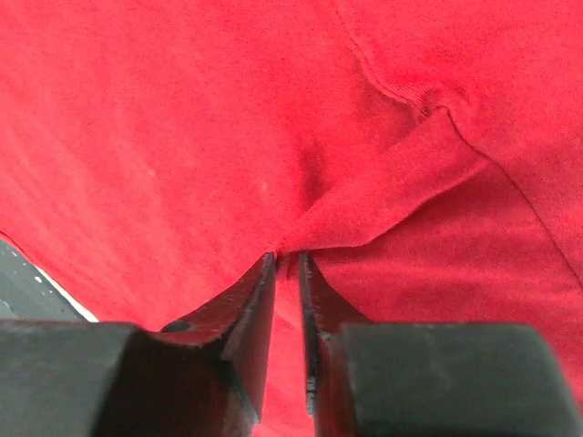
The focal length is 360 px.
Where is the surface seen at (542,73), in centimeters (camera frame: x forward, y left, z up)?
(11.6, -8.0, 4.7)

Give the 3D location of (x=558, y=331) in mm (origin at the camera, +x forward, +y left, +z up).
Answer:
(164, -121, -53)

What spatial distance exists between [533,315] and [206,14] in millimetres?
193

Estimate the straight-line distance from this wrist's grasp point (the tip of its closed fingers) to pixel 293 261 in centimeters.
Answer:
2.1

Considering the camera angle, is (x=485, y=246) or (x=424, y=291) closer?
(x=485, y=246)

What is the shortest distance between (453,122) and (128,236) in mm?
192

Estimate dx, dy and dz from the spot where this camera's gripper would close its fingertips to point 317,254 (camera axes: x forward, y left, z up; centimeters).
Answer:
(1.9, -1.4, 0.1)

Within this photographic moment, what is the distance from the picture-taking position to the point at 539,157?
12.7cm

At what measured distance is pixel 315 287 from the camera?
103 millimetres

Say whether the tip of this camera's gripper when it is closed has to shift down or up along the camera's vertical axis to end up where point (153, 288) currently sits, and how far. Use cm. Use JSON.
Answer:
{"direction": "down", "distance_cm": 3.0}

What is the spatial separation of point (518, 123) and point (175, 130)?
14.5 cm

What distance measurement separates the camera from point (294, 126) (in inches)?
6.04

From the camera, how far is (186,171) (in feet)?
0.601

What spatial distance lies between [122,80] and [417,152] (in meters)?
0.137

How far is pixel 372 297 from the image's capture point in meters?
0.182

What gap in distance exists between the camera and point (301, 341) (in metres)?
0.225

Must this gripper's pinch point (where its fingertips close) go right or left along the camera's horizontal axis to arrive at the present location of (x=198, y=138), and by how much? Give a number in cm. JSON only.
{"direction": "left", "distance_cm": 4.3}

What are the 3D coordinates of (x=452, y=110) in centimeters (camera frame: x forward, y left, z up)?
(12.6, -5.4, 3.7)

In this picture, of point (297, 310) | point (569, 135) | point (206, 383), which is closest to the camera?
point (206, 383)

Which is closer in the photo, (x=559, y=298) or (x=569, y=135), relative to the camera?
(x=569, y=135)

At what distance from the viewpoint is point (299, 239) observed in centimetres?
16.1

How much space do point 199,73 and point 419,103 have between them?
0.093 metres

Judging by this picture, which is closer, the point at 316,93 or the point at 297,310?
the point at 316,93

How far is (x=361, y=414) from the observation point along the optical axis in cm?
2.9

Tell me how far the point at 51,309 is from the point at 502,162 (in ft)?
1.127

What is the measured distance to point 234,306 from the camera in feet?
0.292

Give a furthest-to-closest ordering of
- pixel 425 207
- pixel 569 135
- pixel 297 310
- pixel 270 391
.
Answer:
pixel 270 391
pixel 297 310
pixel 425 207
pixel 569 135
